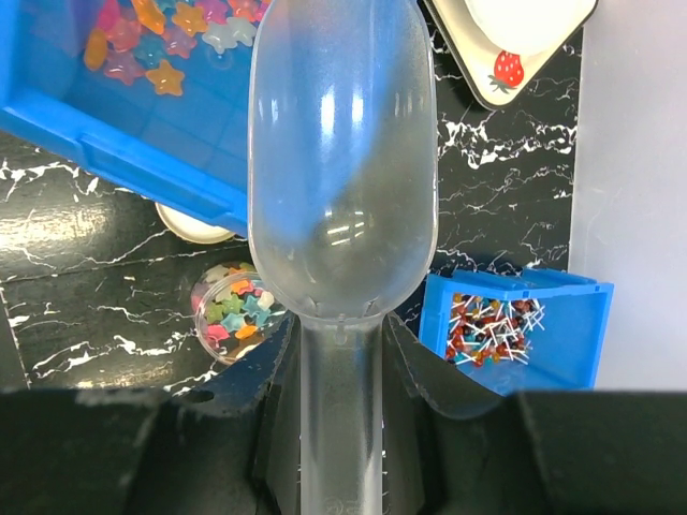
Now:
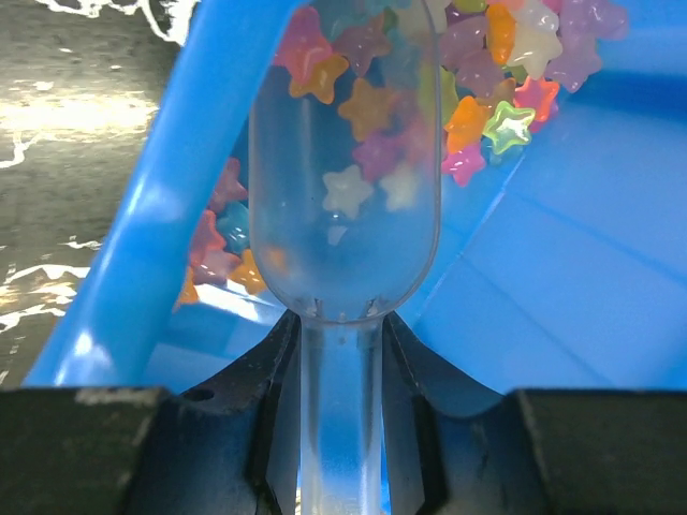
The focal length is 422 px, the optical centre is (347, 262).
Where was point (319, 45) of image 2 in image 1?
out of view
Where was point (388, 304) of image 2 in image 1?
moved
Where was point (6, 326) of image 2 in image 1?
[37, 175]
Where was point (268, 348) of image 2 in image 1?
on the gripper
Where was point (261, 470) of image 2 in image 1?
on the gripper
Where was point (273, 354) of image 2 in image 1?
on the gripper
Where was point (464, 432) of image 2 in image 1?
on the gripper
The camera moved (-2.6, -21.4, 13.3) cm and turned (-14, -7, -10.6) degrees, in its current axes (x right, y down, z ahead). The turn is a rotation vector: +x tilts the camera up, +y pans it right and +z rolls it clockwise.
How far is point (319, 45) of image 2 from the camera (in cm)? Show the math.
In image 1: out of view, so can't triangulate
Estimated depth: about 11.8 cm
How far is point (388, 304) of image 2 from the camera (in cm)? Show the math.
In image 1: it moved, so can't triangulate
Estimated depth: about 12.4 cm
